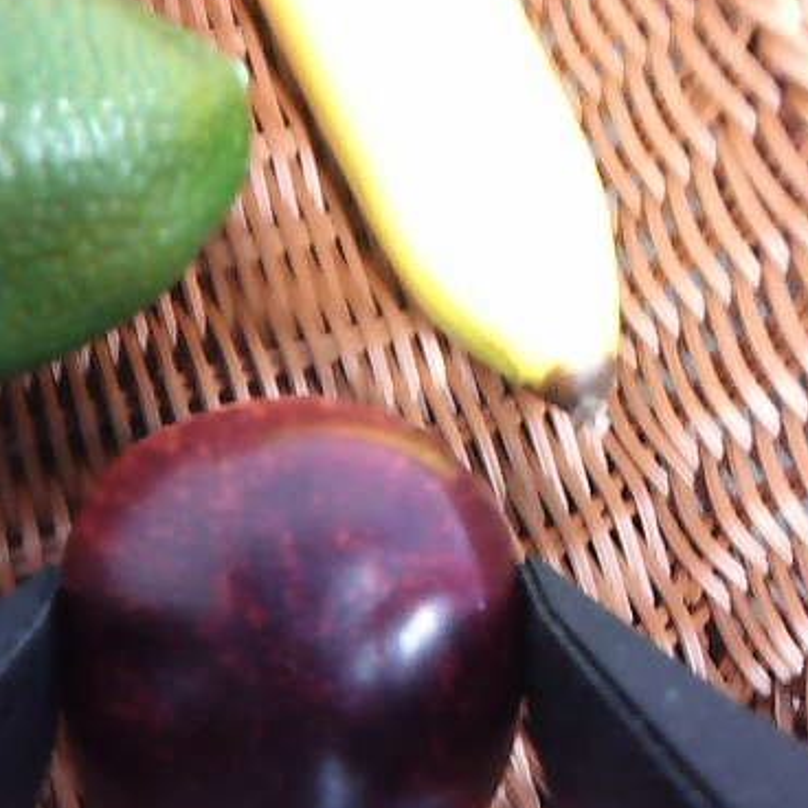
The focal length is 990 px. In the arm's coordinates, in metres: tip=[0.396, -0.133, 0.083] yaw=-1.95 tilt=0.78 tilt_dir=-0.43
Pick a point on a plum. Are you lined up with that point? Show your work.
Plum: pixel (290, 635)
Going straight down, the gripper lands at: (303, 592)
Gap right in the image ≈ -0.003 m
Gap up in the image ≈ -0.009 m
Image right, in the arm's axes = (cos(yaw), sin(yaw)) = (cos(-1.95), sin(-1.95)) = (-0.370, -0.929)
Image up, in the arm's axes = (-sin(yaw), cos(yaw)) = (0.929, -0.370)
Move = gap right × image right + gap up × image up = -0.003 × (-0.370, -0.929) + (-0.009) × (0.929, -0.370) = (-0.007, 0.006) m
New position = tip + move = (0.396, -0.133) + (-0.007, 0.006) = (0.389, -0.127) m
Distance to move = √((-0.007)² + 0.006²) = 0.009 m
Lined up (within 0.02 m)? 0.009 < 0.02, so yes
